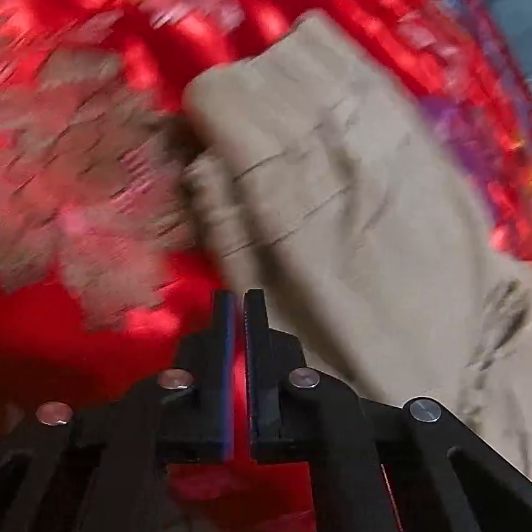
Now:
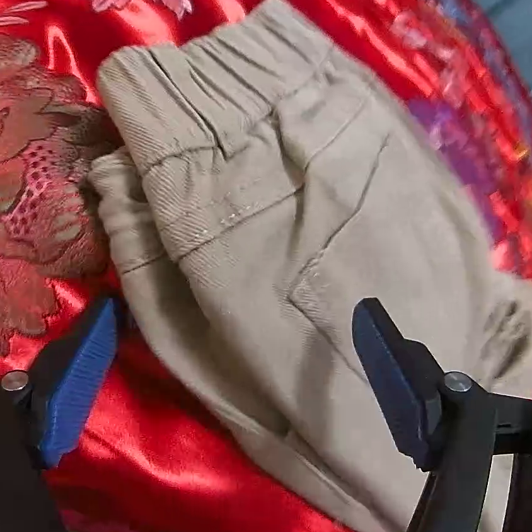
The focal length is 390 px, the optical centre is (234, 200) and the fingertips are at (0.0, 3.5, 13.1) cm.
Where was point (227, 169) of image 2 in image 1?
[296, 172]
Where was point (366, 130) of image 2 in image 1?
[389, 134]
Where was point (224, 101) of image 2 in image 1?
[286, 114]
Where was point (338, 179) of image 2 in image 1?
[373, 177]
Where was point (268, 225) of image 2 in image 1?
[327, 216]
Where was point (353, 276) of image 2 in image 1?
[387, 256]
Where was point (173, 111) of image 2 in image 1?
[254, 125]
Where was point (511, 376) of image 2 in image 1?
[511, 347]
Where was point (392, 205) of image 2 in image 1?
[411, 196]
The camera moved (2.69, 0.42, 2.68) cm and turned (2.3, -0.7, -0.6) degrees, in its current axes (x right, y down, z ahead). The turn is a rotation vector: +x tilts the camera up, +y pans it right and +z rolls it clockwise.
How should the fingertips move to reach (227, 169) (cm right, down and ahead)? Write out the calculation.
In image 1: (296, 172)
Lens distortion: small
Corrected for the turn = (296, 172) rotated by (-2.3, 0.7, 0.6) degrees = (301, 188)
Shift in x = 301 - 227 = 74 px
Pixels from centre = 301 - 234 = 67 px
Depth = (focal length * move right - pixels from centre * move ahead) / shift = (390 * 2.69 - 67 * 2.68) / 74 = (1049.1 - 179.56) / 74 = 869.54 / 74 = 11.8 cm
Right of the camera = (x - centre x) * depth / focal length = (227 - 234) * 11.8 / 390 = -0.2 cm
Down from the camera = (y - centre y) * depth / focal length = (169 - 200) * 11.8 / 390 = -0.9 cm
Offset = (right, down, depth) - fingertips = (-0.2, -0.9, 11.8) - (0.0, 3.5, 13.1) = (-0.2, -4.4, -1.3) cm
Is that point where the fingertips would close? no
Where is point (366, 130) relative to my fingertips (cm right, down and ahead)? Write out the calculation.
In image 1: (389, 134)
Lens distortion: too large to triangulate
Estimated depth: about 17.9 cm
Right of the camera: about 6.4 cm
Down from the camera: about -3.4 cm
Offset = (right, down, depth) - fingertips = (6.4, -3.4, 17.9) - (0.0, 3.5, 13.1) = (6.4, -6.9, 4.8) cm
Is that point where the fingertips would close? no
